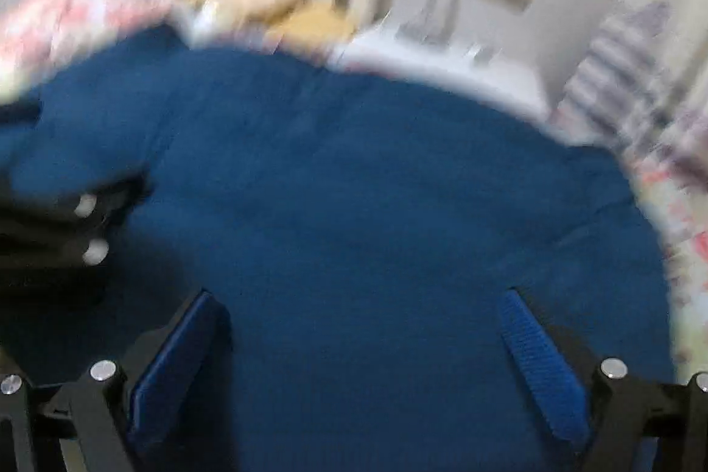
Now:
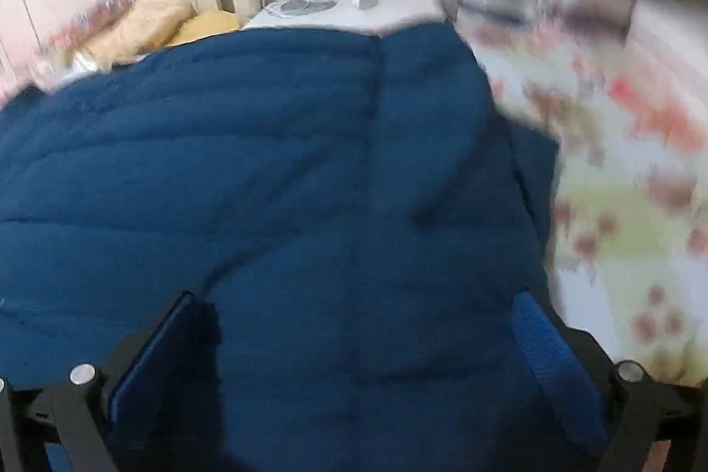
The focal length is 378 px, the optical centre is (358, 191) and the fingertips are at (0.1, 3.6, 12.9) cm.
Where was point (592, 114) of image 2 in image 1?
[684, 261]
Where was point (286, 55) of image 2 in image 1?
[500, 141]
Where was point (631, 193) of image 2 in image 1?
[700, 335]
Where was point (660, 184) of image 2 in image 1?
out of view
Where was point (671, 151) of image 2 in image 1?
out of view
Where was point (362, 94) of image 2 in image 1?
[575, 212]
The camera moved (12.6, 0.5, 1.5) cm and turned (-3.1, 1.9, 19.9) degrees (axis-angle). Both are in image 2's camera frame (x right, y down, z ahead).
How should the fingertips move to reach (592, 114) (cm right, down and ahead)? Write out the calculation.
Same point in image 1: (684, 261)
Lens distortion: too large to triangulate
Depth by eye ≈ 25.6 cm
Right of the camera ≈ 18.7 cm
Down from the camera ≈ -6.2 cm
Offset = (right, down, depth) - fingertips = (18.7, -6.2, 25.6) - (0.1, 3.6, 12.9) = (18.6, -9.8, 12.7) cm
Between the fingers? no
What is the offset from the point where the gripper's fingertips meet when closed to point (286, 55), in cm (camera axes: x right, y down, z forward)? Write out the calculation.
Same point in image 1: (500, 141)
Lens distortion: too large to triangulate
Depth by eye ≈ 21.8 cm
Right of the camera ≈ -4.4 cm
Down from the camera ≈ -8.3 cm
Offset = (right, down, depth) - fingertips = (-4.4, -8.3, 21.8) - (0.1, 3.6, 12.9) = (-4.5, -11.9, 8.9) cm
Between the fingers? no
